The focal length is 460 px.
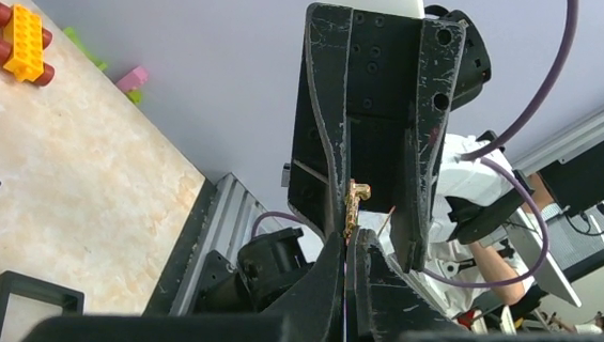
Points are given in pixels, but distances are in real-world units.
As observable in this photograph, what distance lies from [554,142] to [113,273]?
73.8 centimetres

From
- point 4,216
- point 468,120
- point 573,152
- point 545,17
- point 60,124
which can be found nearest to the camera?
point 4,216

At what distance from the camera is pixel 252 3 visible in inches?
28.61

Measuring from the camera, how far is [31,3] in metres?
0.661

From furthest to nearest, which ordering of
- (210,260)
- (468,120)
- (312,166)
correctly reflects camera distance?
1. (468,120)
2. (210,260)
3. (312,166)

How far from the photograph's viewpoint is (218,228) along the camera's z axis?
2.358 feet

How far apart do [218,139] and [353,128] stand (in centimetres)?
61.9

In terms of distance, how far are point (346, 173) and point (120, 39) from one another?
67.6 cm

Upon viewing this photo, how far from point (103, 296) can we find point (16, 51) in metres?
0.283

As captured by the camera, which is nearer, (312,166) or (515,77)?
(312,166)

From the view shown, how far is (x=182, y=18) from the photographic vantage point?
741 millimetres

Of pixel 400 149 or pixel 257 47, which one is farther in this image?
pixel 257 47

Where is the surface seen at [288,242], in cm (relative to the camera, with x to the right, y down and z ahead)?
(-1.4, 8.1, 53.1)

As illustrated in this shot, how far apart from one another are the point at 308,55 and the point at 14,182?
0.384 metres

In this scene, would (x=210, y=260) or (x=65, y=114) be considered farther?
(x=210, y=260)

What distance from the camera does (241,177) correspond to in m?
0.866

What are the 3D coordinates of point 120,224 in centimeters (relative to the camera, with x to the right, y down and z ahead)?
(-20.7, 6.3, 55.6)

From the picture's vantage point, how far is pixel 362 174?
0.792 ft

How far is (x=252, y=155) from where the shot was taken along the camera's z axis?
0.846m

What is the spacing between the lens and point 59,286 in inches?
16.68

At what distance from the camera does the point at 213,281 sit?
0.618 m

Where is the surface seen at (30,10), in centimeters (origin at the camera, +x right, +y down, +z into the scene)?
(-35.5, -21.2, 65.1)

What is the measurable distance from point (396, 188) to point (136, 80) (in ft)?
2.060
